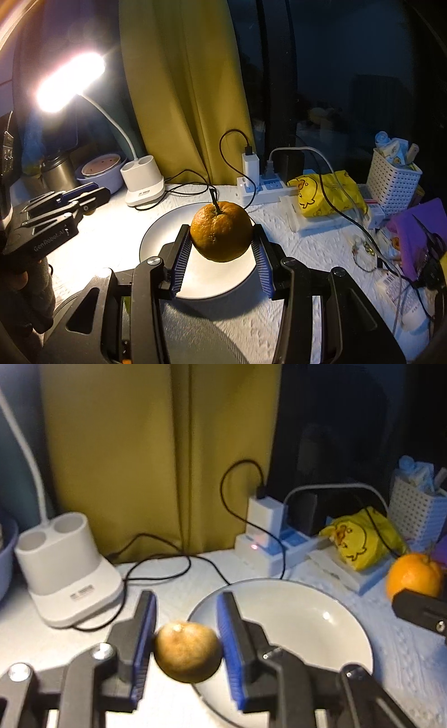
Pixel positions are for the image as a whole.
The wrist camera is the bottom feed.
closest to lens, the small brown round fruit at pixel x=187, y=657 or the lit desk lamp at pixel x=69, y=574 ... the small brown round fruit
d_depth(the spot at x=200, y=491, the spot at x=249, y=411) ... 5.3 cm
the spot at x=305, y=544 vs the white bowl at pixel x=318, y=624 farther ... the spot at x=305, y=544
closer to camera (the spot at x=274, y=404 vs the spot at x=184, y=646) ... the spot at x=184, y=646
